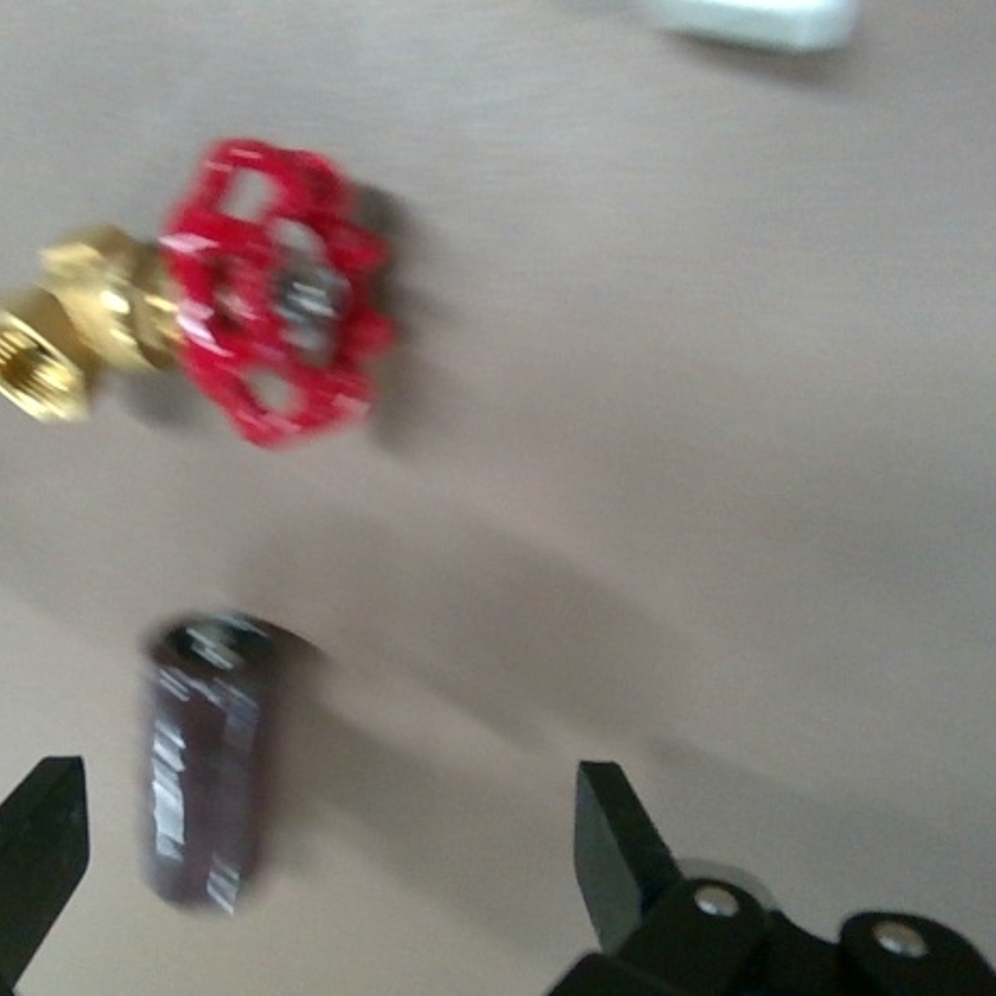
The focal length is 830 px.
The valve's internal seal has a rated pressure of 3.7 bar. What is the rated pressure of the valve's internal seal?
The seal's rated pressure is 3.7 bar.
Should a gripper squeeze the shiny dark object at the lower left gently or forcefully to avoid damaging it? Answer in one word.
Gently
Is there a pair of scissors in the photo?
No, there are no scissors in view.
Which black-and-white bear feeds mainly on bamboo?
The giant panda feeds mainly on bamboo.
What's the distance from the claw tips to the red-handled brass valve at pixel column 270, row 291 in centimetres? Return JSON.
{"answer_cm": 10.1}
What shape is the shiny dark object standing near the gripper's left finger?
Roughly a cylinder
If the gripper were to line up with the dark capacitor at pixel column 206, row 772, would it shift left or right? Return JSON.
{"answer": "left"}
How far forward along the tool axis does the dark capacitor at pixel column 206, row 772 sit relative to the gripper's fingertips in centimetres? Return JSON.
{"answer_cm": 1.3}
